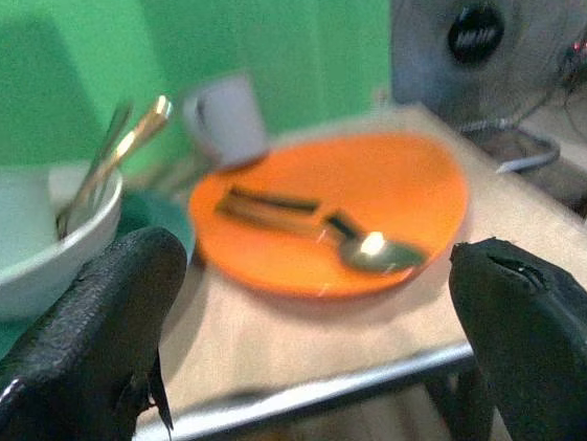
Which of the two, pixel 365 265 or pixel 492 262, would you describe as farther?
pixel 365 265

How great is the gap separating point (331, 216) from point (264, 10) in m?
0.23

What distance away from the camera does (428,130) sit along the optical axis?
1.426 ft

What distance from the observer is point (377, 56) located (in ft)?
1.50

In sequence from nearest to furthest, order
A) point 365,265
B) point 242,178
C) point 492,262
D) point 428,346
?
1. point 492,262
2. point 428,346
3. point 365,265
4. point 242,178

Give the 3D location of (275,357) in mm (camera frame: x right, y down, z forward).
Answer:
(-10, 74, 231)

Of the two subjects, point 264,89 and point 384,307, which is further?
point 264,89

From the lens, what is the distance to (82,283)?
69 mm

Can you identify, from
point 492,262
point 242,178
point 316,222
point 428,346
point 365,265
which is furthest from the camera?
point 242,178

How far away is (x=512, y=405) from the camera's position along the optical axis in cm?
7.7

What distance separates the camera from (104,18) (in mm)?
387

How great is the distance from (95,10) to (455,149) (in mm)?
354

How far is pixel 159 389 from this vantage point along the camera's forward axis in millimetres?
97

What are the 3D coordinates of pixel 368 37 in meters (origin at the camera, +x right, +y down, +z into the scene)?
(0.079, -0.192, 0.446)

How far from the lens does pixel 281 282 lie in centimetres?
26.2

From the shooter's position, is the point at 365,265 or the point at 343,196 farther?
the point at 343,196

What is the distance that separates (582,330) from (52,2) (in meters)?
0.46

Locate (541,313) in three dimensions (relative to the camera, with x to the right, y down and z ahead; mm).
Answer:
(39, 15, 69)

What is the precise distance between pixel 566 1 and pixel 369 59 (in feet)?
1.58

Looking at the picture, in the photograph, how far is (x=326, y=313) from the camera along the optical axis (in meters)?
0.25

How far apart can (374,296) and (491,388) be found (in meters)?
0.17

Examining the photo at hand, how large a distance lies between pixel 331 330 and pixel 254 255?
8.2 cm

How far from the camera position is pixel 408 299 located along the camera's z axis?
0.826ft
